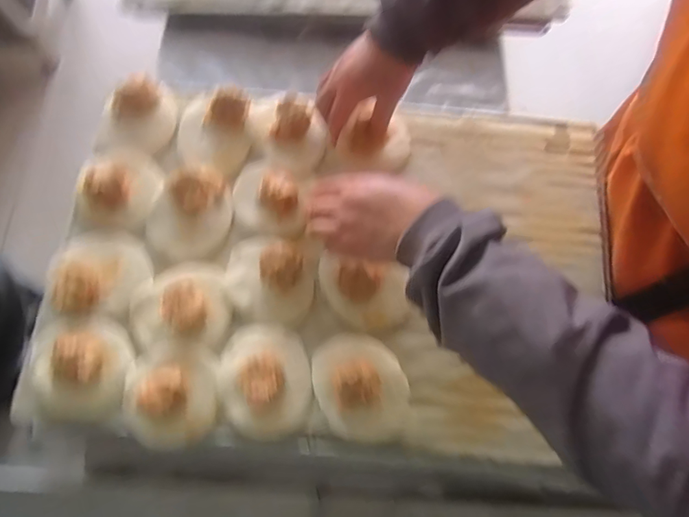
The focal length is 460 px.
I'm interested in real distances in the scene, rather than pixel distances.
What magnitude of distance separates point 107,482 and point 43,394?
110 mm

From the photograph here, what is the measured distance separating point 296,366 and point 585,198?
37.5 cm

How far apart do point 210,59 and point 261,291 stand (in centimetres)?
38.8

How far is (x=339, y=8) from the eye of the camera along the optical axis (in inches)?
25.46

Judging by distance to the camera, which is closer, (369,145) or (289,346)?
(289,346)

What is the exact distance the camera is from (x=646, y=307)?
473 mm

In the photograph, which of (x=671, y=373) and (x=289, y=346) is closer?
(x=671, y=373)

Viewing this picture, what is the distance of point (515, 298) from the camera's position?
0.306m

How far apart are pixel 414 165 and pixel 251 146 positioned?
19.3 centimetres

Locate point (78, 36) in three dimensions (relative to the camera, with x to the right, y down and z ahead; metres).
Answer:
(-0.942, -0.784, 1.632)

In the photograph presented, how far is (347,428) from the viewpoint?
1.434ft

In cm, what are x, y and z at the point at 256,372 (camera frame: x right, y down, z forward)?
(-8.4, 10.9, 43.9)

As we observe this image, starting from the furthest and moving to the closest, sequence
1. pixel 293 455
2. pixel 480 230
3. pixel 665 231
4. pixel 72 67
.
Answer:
1. pixel 72 67
2. pixel 293 455
3. pixel 665 231
4. pixel 480 230

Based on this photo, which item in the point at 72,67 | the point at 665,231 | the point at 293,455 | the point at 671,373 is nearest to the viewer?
the point at 671,373

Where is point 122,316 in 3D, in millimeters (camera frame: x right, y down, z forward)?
(-229, 60, 476)

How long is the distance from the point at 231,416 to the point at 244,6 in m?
0.557

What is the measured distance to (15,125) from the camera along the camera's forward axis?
5.163 feet

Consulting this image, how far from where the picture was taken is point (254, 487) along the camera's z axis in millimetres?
462

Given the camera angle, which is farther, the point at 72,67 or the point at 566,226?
the point at 72,67

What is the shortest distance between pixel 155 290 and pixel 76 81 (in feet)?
5.231

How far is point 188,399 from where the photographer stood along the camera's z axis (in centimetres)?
44.0

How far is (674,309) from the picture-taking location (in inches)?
17.40

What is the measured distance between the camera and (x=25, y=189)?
65.49 inches
